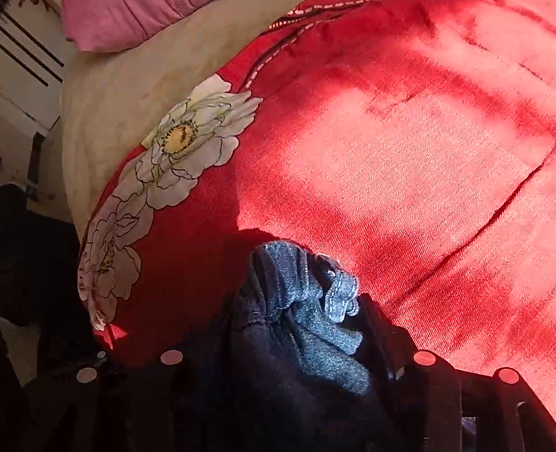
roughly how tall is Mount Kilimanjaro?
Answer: About 5,895 metres
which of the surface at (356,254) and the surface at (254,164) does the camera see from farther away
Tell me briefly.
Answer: The surface at (254,164) is farther.
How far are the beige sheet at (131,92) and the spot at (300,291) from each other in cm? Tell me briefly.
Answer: Roughly 31.2 centimetres.
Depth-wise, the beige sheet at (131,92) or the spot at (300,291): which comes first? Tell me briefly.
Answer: The nearer one is the spot at (300,291).
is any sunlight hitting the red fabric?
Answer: Yes, it's partly sunlit
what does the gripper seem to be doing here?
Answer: It seems to be handling a bunched-up denim item on a red cloth.
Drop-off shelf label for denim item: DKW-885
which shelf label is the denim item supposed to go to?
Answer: DKW-885
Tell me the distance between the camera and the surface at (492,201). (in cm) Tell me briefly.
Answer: Roughly 10.9 centimetres.
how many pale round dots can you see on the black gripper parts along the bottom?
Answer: Four
